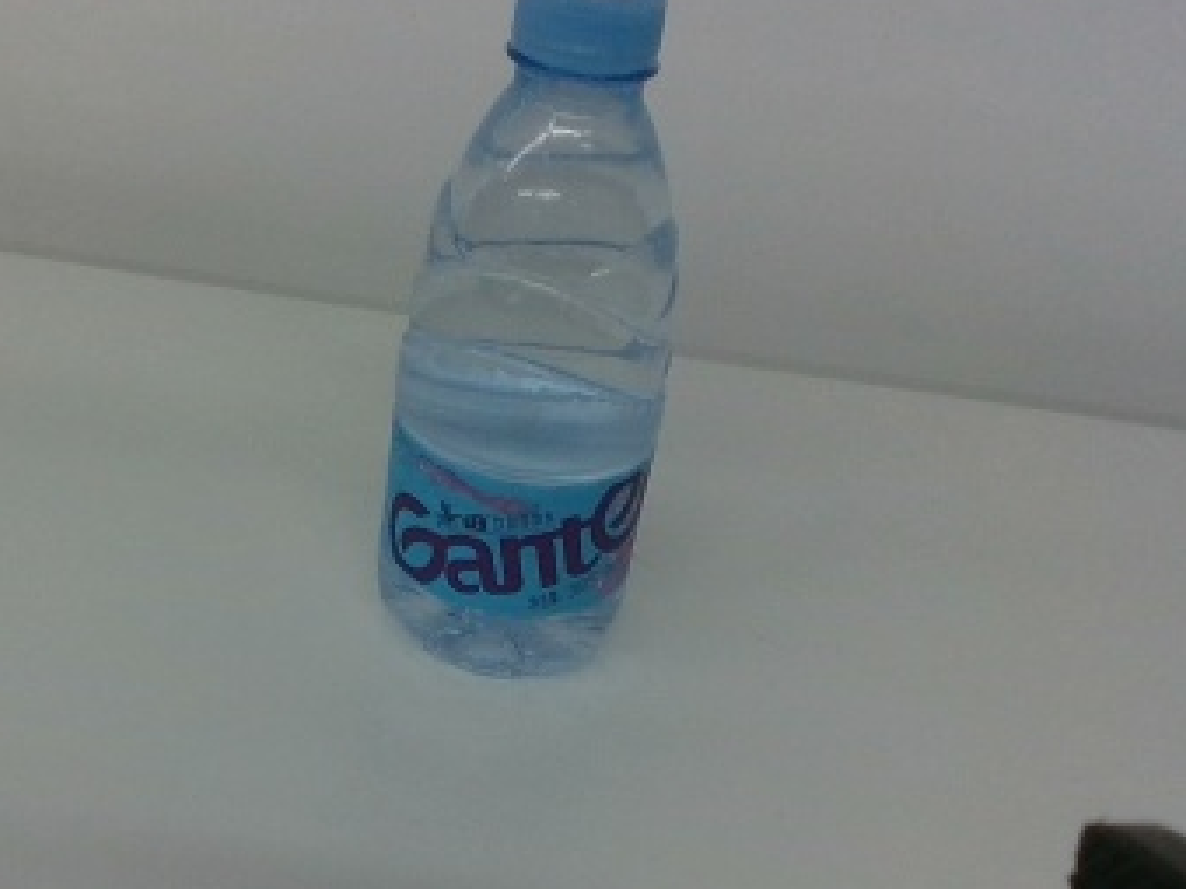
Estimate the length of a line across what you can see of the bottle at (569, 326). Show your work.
Physical size ≈ 5.8 cm
Edge pixels: (411, 302), (667, 341)
Apparent size = √((667 − 411)² + (341 − 302)²) = 259 px
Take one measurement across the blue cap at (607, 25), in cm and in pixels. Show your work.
Physical size ≈ 2.9 cm
Edge pixels: (514, 14), (660, 32)
Apparent size = √((660 − 514)² + (32 − 14)²) = 147 px
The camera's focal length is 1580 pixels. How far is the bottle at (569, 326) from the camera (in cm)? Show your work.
Depth = focal length × physical size ÷ apparent size = 1580 × 5.8 ÷ 259 = 35.4 cm
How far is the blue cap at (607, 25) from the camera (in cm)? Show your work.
Depth = focal length × physical size ÷ apparent size = 1580 × 2.9 ÷ 147 = 31.2 cm
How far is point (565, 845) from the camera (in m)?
0.351
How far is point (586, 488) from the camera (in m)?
0.356
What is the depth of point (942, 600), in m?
0.455
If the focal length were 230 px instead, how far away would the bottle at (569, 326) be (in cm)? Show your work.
Depth = focal length × physical size ÷ apparent size = 230 × 5.8 ÷ 259 = 5.2 cm
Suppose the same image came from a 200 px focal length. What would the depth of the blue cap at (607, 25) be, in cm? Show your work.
Depth = focal length × physical size ÷ apparent size = 200 × 2.9 ÷ 147 = 3.9 cm
